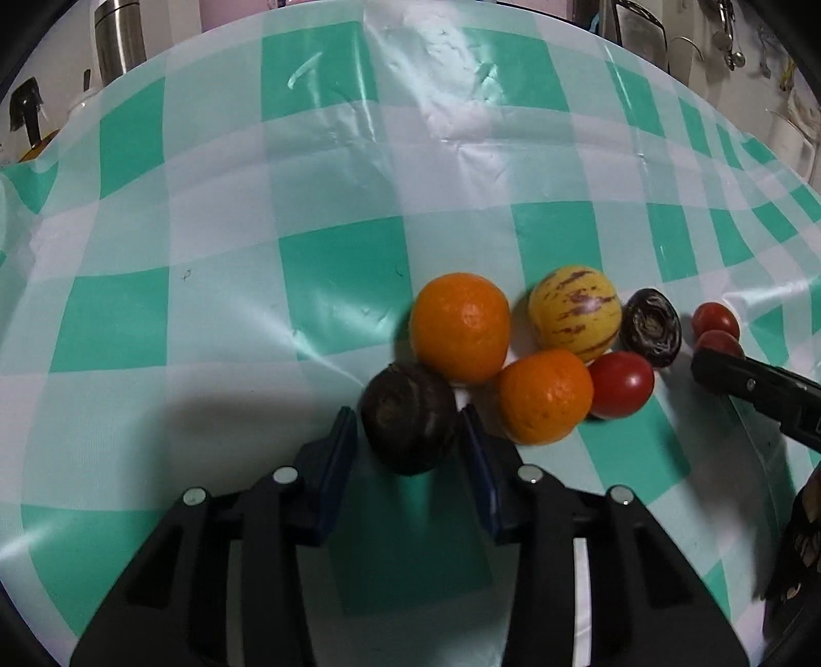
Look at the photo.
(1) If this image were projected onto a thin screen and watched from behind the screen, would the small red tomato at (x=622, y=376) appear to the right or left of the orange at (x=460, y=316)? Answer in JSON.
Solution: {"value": "left"}
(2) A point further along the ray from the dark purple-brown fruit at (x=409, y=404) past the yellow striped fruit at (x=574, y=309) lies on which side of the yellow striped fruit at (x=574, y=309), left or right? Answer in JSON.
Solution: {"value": "right"}
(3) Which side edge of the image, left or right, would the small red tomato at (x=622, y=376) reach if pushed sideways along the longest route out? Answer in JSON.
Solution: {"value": "left"}
